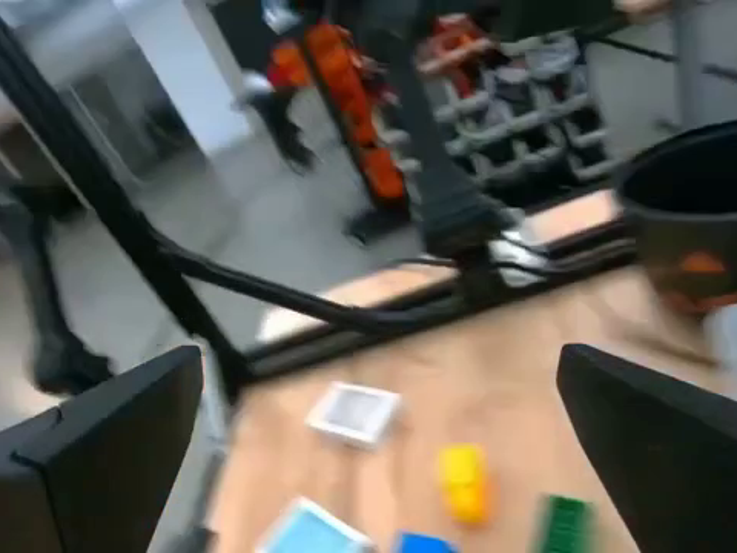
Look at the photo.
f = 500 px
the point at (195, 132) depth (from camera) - 5.344 m
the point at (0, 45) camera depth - 0.467 m
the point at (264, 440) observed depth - 0.598 m
